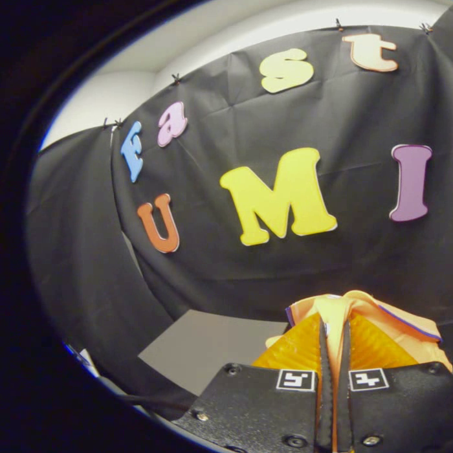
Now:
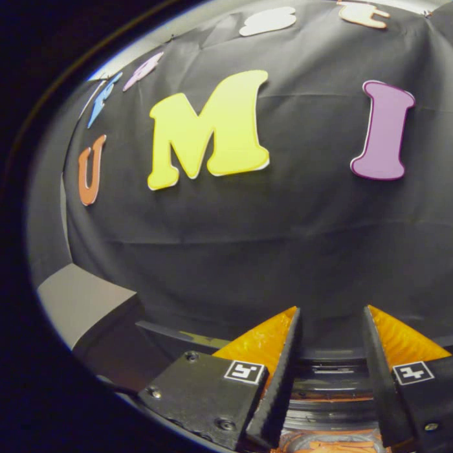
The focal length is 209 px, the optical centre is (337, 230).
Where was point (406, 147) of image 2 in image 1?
[427, 192]
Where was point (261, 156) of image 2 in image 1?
[331, 221]
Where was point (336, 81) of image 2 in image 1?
[369, 147]
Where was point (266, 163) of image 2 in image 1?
[336, 225]
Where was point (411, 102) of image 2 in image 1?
[430, 154]
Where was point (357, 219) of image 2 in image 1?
[398, 249]
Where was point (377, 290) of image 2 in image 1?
[413, 293]
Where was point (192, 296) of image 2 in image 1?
[282, 310]
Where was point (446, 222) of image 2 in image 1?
out of view
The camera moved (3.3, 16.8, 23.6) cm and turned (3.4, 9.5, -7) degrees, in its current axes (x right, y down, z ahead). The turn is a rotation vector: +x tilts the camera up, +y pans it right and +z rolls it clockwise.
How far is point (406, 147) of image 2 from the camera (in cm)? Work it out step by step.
Match in image 1: (427, 192)
Lens distortion: too large to triangulate
Estimated depth: about 45.2 cm
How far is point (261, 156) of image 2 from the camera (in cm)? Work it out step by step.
Match in image 1: (331, 221)
Lens distortion: too large to triangulate
Estimated depth: about 41.7 cm
